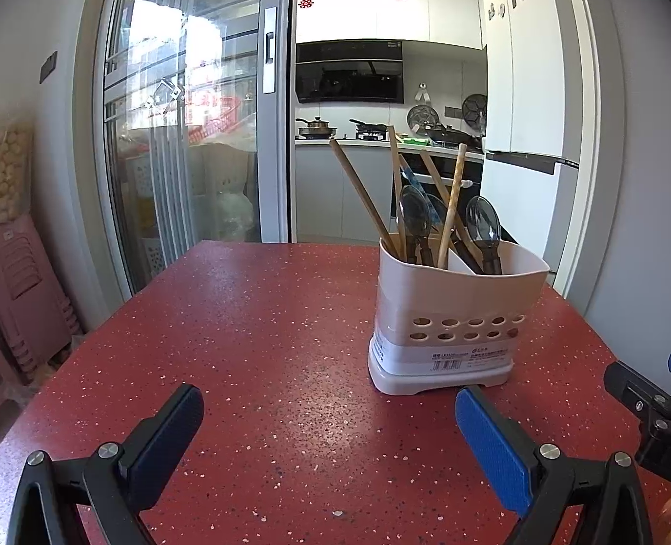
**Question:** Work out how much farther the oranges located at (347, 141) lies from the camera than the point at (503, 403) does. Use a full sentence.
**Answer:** I can't spot any oranges.

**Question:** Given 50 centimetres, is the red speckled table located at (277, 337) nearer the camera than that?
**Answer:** Yes.

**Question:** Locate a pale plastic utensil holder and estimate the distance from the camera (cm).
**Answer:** (457, 317), 22.3 centimetres

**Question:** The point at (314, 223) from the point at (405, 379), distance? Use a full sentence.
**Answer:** The estimated distance from the point at (405, 379) to the point at (314, 223) is 197.9 centimetres.

